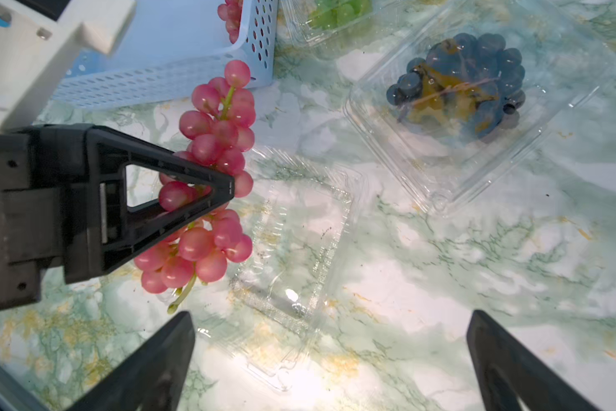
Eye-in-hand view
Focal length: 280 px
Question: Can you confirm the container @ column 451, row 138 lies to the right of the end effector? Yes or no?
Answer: Yes

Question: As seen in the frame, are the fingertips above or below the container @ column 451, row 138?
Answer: Below

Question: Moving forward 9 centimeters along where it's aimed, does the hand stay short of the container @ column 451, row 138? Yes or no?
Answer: Yes

